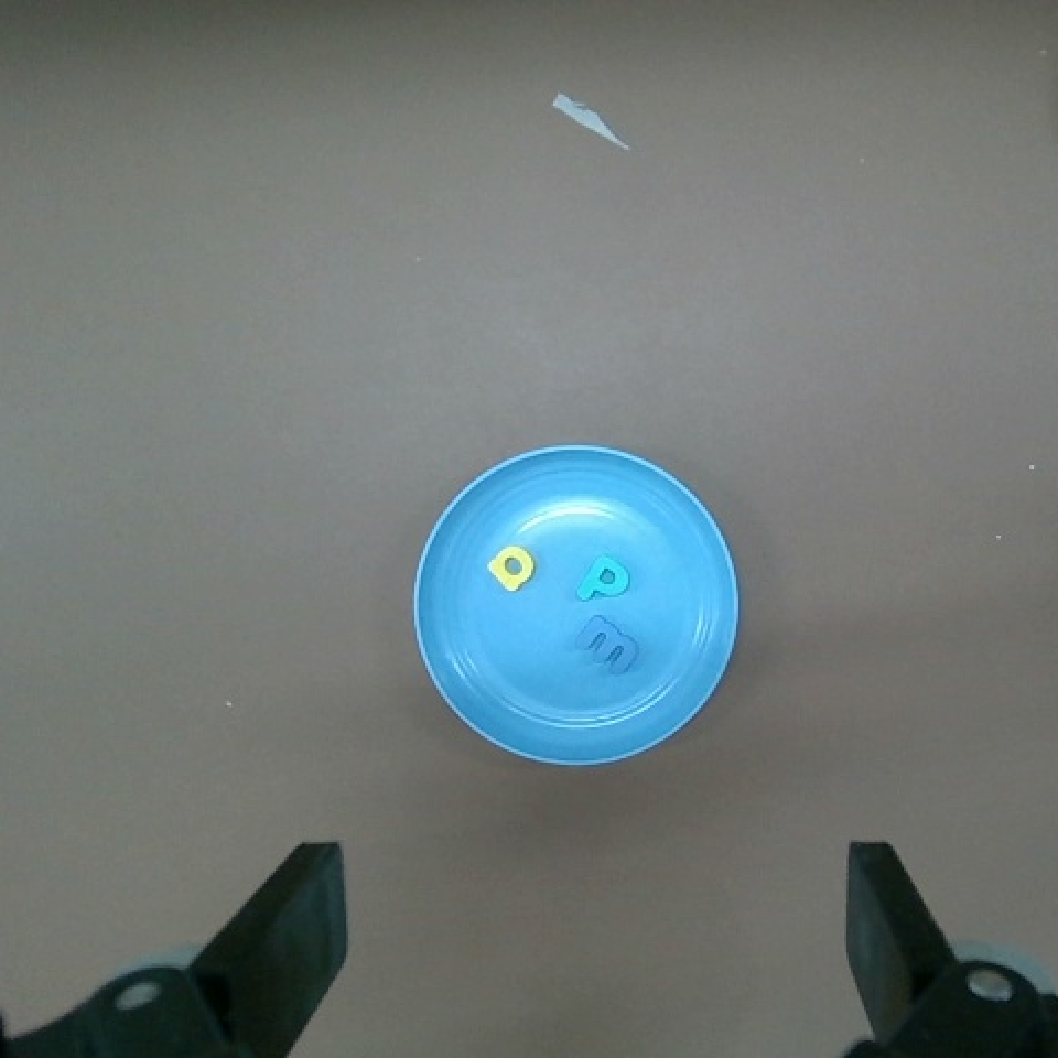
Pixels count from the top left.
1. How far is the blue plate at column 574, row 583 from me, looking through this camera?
541 mm
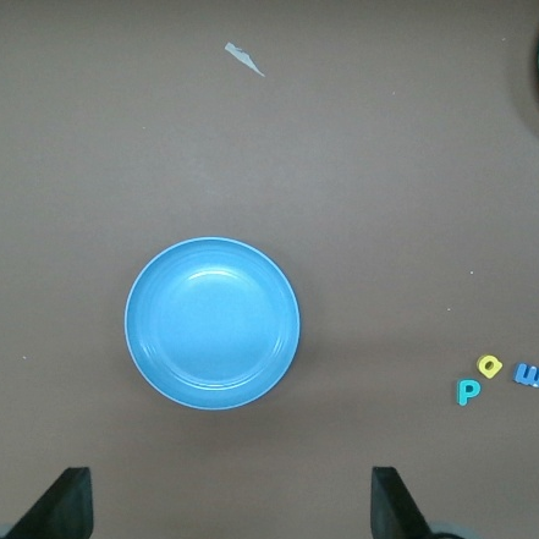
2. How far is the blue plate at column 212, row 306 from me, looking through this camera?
551 mm
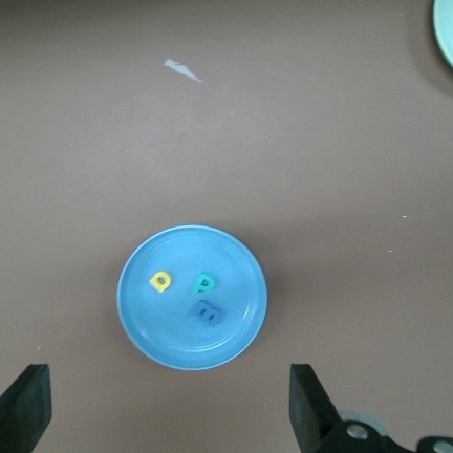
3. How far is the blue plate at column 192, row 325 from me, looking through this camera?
559 mm
